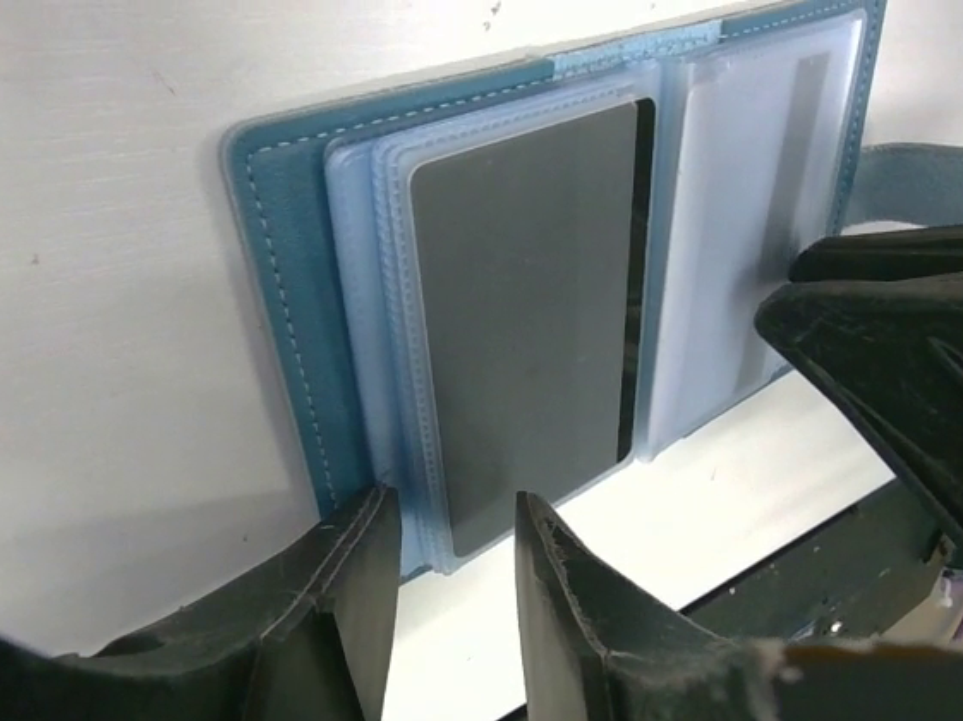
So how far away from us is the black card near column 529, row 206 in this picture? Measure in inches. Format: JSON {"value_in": 5.3}
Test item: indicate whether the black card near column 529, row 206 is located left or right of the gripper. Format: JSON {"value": "right"}
